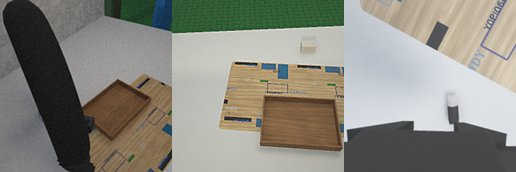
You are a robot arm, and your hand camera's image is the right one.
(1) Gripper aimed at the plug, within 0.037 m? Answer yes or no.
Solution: Yes.
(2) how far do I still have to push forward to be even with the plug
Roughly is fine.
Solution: 0.10 m.
